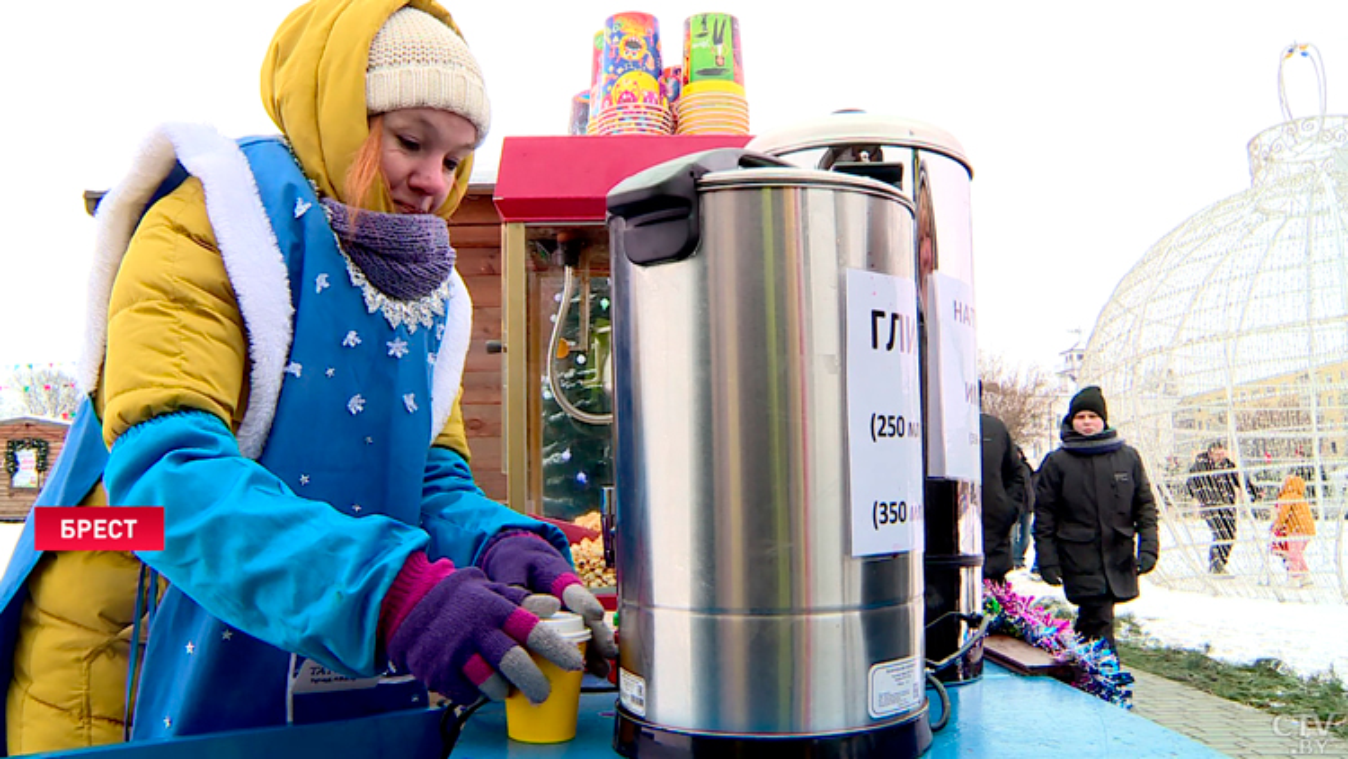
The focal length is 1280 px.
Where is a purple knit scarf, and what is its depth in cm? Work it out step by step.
Location: (394, 249)
Opposite edges: (324, 207), (448, 274)
Apparent size = √((448 - 324)² + (274 - 207)²) = 141 px
Physical size ≈ 19.0 cm
Distance from the camera = focal length × physical size / apparent size = 1280 × 19.0 / 141 = 172.5 cm
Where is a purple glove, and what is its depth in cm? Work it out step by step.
Location: (468, 633)
Opposite edges: (385, 598), (576, 669)
Apparent size = √((576 - 385)² + (669 - 598)²) = 204 px
Physical size ≈ 20.5 cm
Distance from the camera = focal length × physical size / apparent size = 1280 × 20.5 / 204 = 128.6 cm
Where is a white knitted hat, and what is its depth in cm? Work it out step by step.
Location: (425, 71)
Opposite edges: (374, 40), (489, 108)
Apparent size = √((489 - 374)² + (108 - 40)²) = 134 px
Physical size ≈ 17.9 cm
Distance from the camera = focal length × physical size / apparent size = 1280 × 17.9 / 134 = 171.0 cm
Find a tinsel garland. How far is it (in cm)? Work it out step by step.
Location: (1059, 642)
Opposite edges: (984, 590), (1131, 695)
Apparent size = √((1131 - 984)² + (695 - 590)²) = 181 px
Physical size ≈ 28.7 cm
Distance from the camera = focal length × physical size / apparent size = 1280 × 28.7 / 181 = 203.0 cm
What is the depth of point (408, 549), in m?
1.319
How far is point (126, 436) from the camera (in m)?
1.409
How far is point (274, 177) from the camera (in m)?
1.662
